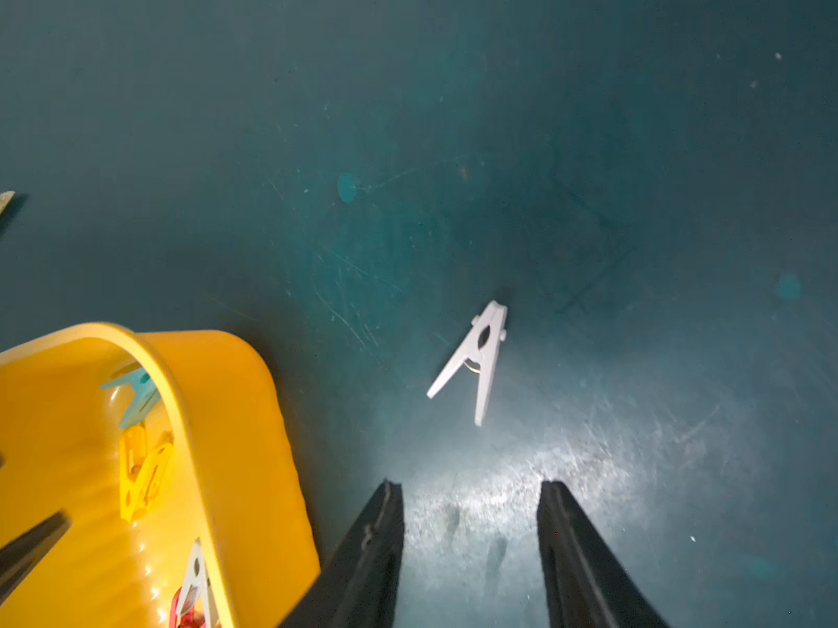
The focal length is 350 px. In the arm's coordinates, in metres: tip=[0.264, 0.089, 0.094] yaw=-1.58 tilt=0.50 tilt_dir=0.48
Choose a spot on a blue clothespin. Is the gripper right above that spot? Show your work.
Blue clothespin: at (146, 393)
Where the gripper would land: (507, 414)
Error right in the picture ≈ -0.234 m
Error up in the picture ≈ -0.004 m
Picture right, in the arm's axes = (cos(yaw), sin(yaw)) = (cos(-1.58), sin(-1.58)) = (-0.009, -1.000)
Picture up, in the arm's axes = (-sin(yaw), cos(yaw)) = (1.000, -0.009)
Move = error right × picture right + error up × picture up = -0.234 × (-0.009, -1.000) + (-0.004) × (1.000, -0.009) = (-0.002, 0.234) m
New position = tip + move = (0.264, 0.089) + (-0.002, 0.234) = (0.262, 0.323) m
Distance to move = √((-0.002)² + 0.234²) = 0.234 m
Lined up (within 0.02 m)? 0.234 ≥ 0.02, so no
